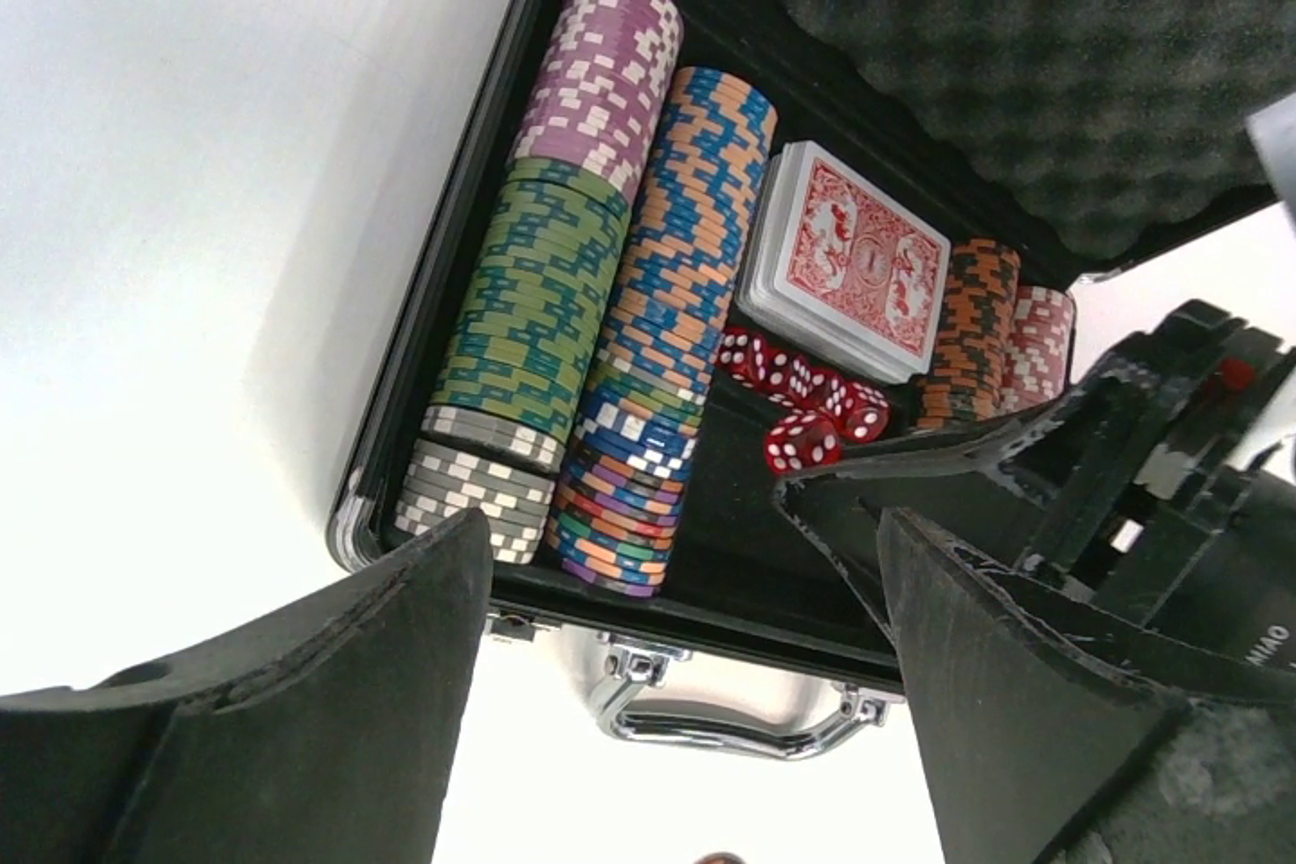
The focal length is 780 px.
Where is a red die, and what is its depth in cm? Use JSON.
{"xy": [803, 445], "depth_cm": 25.5}
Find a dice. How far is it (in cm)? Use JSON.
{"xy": [744, 350], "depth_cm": 27.3}
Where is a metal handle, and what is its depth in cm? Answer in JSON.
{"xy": [639, 661], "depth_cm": 23.8}
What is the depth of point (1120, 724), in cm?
6.6
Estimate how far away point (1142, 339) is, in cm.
16.0
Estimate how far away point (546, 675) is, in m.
0.254
